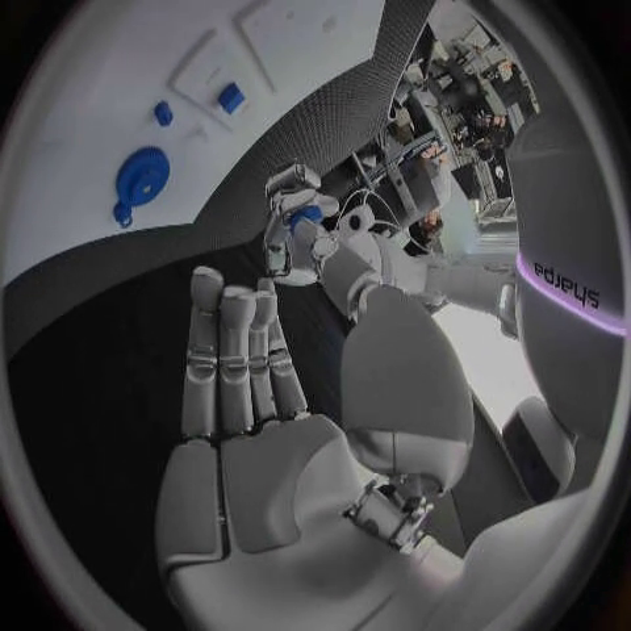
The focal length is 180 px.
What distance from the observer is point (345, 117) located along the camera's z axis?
0.297m

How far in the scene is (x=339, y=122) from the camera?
12.20 inches

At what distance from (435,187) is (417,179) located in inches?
6.09

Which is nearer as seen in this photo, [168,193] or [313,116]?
[168,193]

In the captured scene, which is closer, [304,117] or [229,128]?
[229,128]

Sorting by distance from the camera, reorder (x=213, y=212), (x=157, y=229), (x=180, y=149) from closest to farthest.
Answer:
(x=180, y=149) → (x=157, y=229) → (x=213, y=212)

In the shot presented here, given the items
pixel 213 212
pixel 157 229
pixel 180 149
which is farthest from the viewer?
pixel 213 212

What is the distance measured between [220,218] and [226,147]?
0.619 ft

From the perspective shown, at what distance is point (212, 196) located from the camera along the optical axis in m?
0.260

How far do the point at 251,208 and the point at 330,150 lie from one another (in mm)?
264

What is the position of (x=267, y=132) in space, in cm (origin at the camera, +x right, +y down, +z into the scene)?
(-6.8, -23.2, 21.9)

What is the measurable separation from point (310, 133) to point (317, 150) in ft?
0.319

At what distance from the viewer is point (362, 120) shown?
0.342 m

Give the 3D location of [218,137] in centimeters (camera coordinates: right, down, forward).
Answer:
(-11.4, -17.7, 16.1)

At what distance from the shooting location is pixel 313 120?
25.7 centimetres

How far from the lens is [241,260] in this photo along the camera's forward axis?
4.407ft

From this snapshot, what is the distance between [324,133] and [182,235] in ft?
1.162

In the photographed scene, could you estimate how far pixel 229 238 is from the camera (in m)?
0.494

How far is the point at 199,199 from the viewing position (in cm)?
23.4

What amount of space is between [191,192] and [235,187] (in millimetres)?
109

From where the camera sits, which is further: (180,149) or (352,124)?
(352,124)

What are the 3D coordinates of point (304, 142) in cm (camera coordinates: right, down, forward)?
(-1.3, -29.9, 31.5)

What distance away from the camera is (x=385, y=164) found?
955mm
